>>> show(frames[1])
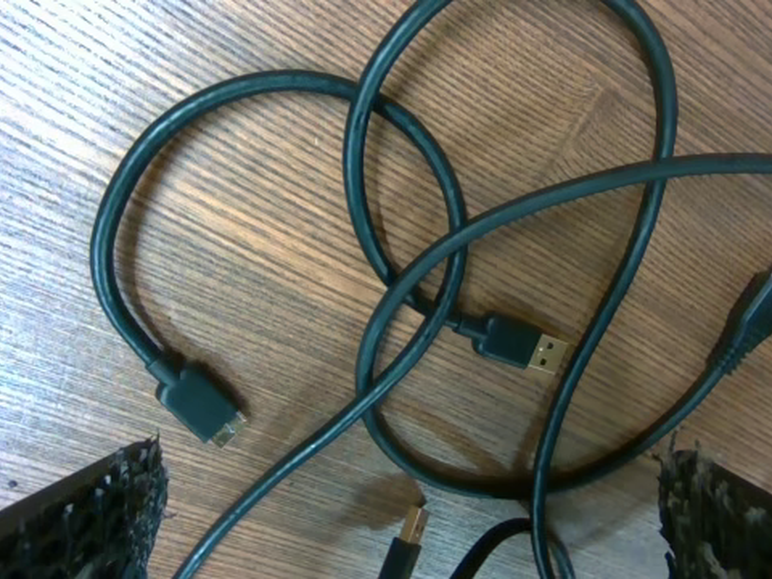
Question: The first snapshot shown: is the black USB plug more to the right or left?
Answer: left

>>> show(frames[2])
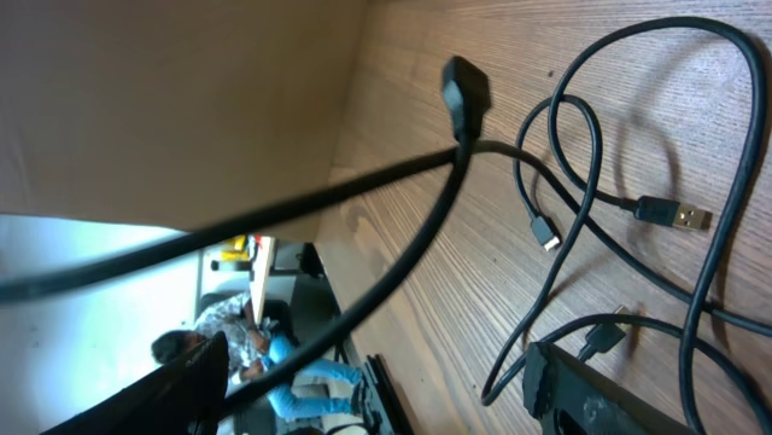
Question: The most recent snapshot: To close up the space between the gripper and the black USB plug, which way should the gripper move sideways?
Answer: right

